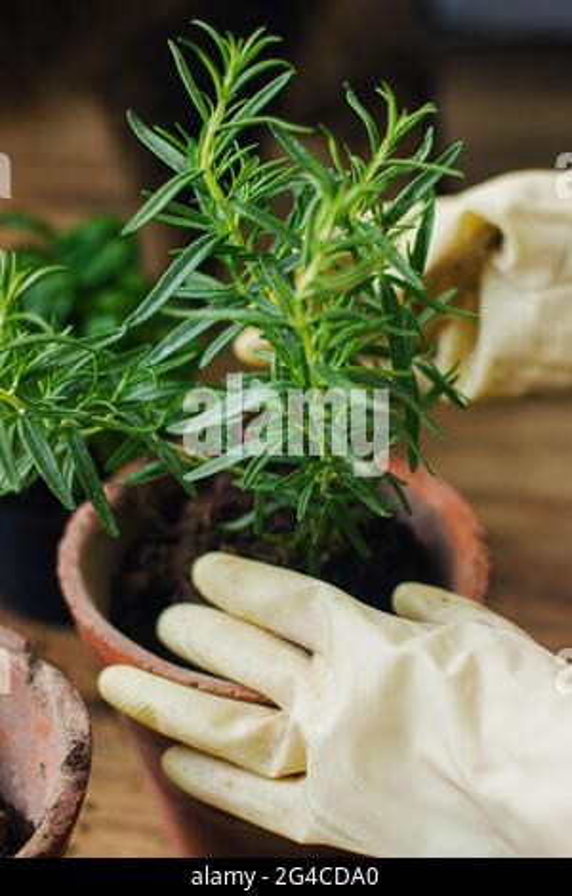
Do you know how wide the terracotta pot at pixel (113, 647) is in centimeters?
about 14 cm
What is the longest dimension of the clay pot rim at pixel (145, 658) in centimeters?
about 15 cm
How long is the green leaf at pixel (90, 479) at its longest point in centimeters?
about 4 cm
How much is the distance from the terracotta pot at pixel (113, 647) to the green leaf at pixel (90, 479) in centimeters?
about 7 cm
